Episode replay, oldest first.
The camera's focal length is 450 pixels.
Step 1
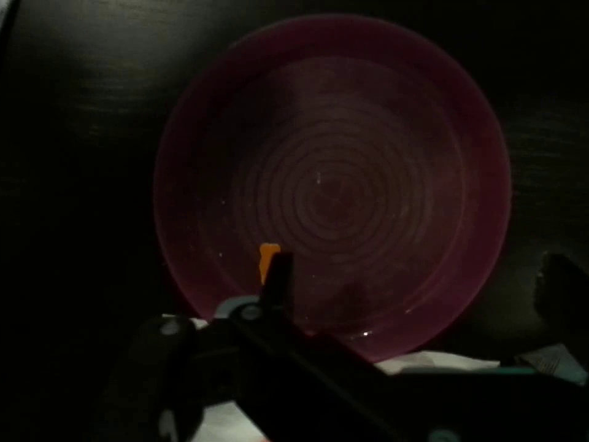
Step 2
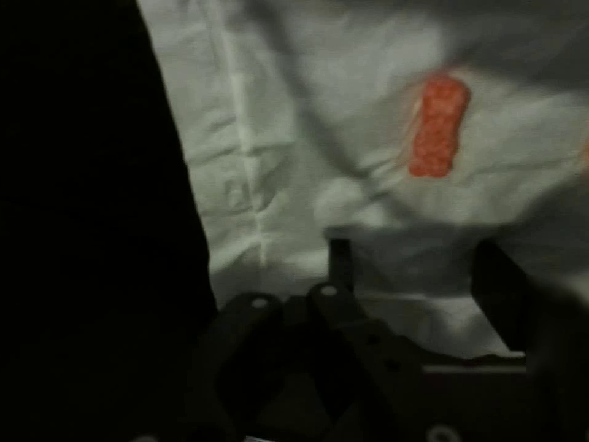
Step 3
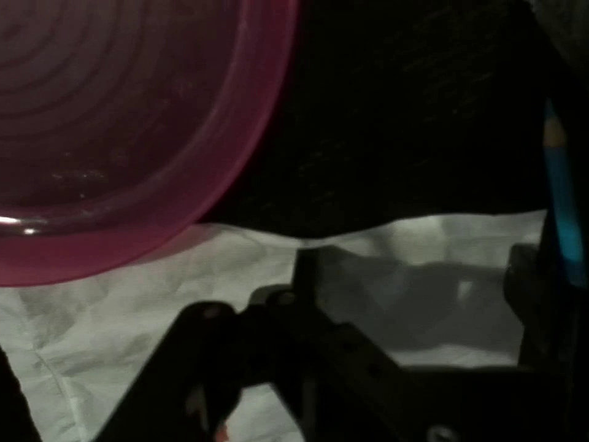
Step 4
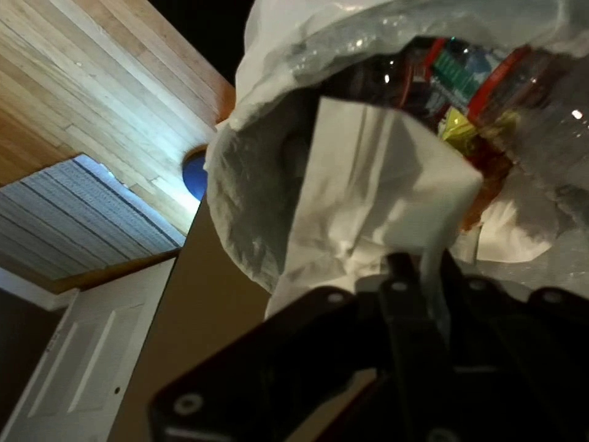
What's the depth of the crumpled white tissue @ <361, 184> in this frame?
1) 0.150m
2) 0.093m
1
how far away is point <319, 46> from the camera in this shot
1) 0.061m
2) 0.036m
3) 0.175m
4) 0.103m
3
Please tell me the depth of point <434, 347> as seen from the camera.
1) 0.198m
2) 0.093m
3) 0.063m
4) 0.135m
2
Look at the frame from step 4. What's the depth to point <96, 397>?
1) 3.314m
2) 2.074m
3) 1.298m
2
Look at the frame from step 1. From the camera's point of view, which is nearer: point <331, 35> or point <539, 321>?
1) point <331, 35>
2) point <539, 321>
1
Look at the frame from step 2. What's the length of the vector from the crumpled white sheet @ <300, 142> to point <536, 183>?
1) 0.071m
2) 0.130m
1
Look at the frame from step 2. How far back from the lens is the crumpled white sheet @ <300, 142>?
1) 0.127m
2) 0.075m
1
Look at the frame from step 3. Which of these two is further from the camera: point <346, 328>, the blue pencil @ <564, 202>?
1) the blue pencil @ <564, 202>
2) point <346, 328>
1
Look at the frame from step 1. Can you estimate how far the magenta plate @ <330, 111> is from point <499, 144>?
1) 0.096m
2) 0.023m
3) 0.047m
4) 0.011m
1
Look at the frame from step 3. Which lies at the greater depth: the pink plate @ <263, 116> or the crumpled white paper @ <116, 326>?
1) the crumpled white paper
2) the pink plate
1
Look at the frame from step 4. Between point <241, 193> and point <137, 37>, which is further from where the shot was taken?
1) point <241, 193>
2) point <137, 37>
2
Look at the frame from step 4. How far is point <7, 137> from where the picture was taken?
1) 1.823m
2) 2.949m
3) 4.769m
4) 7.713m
1
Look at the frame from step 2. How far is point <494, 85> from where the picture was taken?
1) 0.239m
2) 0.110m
2
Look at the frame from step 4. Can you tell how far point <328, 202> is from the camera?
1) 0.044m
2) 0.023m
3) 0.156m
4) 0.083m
3
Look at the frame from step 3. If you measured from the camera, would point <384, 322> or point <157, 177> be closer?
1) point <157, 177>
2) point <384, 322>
1
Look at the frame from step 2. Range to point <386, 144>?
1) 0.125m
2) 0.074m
1
